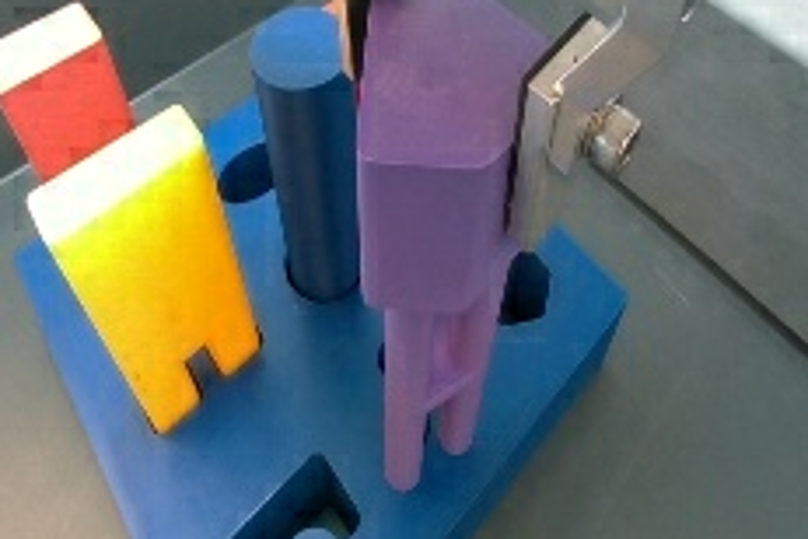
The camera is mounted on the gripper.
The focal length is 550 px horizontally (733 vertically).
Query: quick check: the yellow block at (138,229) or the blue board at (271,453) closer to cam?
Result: the yellow block
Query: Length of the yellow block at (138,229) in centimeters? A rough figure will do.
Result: 10 cm
